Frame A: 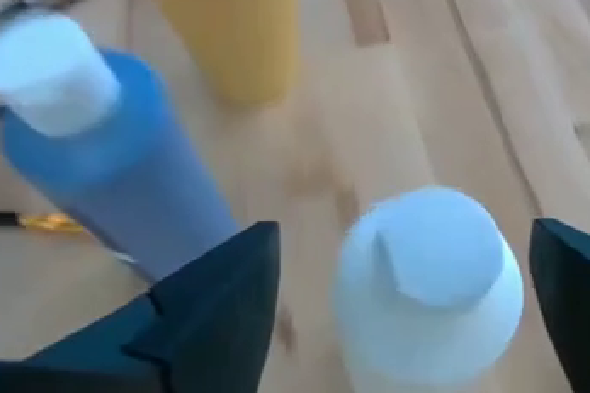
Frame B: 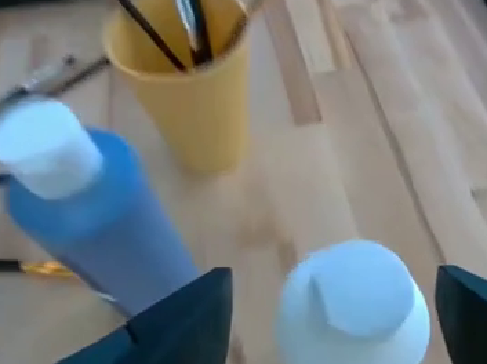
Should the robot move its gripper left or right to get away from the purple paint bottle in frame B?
right

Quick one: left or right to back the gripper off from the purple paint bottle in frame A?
right

